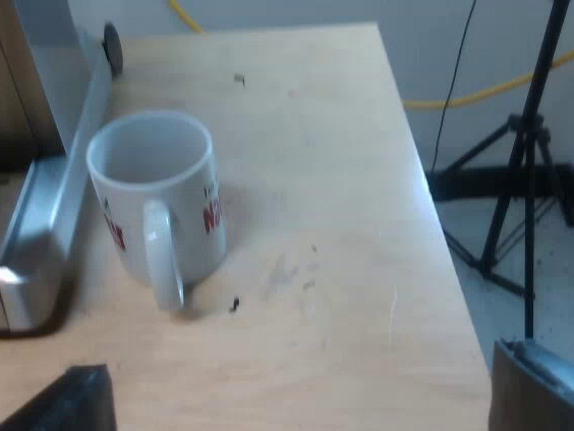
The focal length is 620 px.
Grasp planning: width of the mug seen at 153,168? Roughly is fine. Reply in plain English.

The estimated width of the mug seen at 153,168 is 8 centimetres.

Tell me the distance from the camera to the espresso machine seen at 35,75. Roughly is fine. Reply in plain English.

From the viewpoint of this photo, the espresso machine seen at 35,75 is 44 centimetres away.

Please compute the straight-line distance between the mug seen at 153,168 and the espresso machine seen at 35,75. Roughly is fine. Reply in plain English.

The vector from the mug seen at 153,168 to the espresso machine seen at 35,75 has a length of 10 centimetres.

Okay, and how long is the mug seen at 153,168? Roughly is fine. Reply in plain English.

Judging from the image, the mug seen at 153,168 is about 12 centimetres long.

